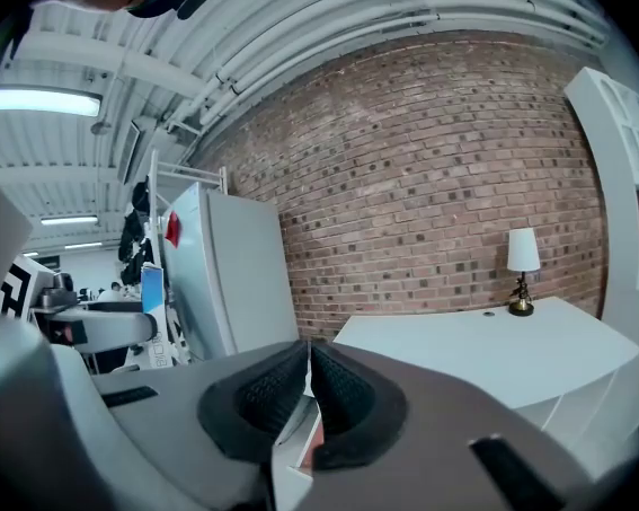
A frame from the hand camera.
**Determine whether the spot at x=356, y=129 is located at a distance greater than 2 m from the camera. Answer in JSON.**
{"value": false}

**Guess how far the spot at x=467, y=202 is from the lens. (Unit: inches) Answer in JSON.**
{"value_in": 25.9}

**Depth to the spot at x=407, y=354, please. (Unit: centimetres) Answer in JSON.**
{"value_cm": 54.0}

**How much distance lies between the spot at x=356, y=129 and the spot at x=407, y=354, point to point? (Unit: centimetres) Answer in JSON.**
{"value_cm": 113.2}

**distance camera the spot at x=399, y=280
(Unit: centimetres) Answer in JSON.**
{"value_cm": 85.1}

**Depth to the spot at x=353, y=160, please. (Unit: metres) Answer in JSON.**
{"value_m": 0.870}

